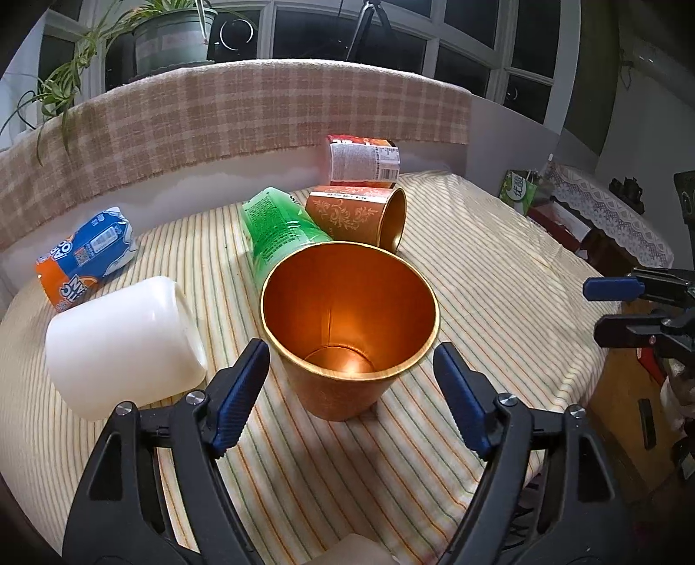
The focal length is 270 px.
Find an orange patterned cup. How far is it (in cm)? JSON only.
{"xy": [363, 214], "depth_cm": 21.8}
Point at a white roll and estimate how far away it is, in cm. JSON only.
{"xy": [129, 344], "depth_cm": 9.5}
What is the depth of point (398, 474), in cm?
11.7
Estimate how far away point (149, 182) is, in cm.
25.5
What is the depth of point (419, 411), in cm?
14.8
